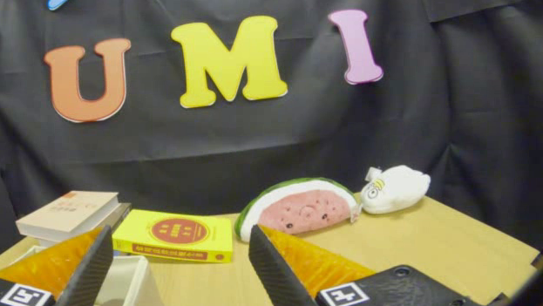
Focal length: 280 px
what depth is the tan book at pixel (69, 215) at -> 53.8 cm.
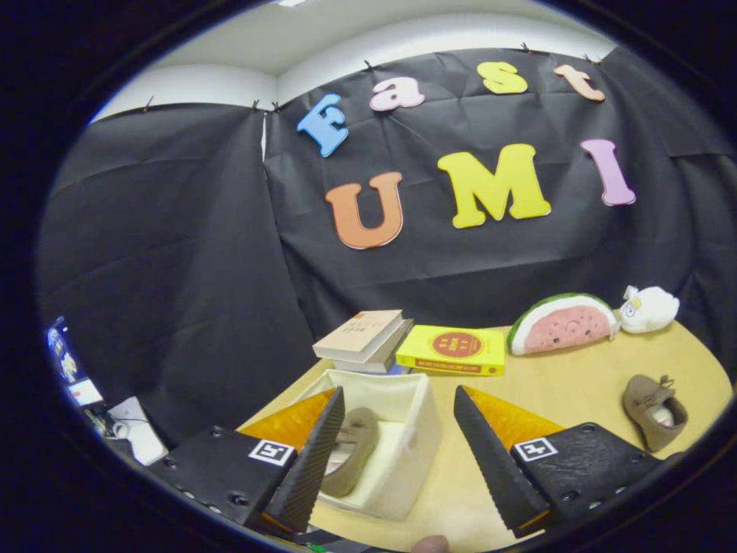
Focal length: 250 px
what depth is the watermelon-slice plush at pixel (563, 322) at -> 45.1 cm.
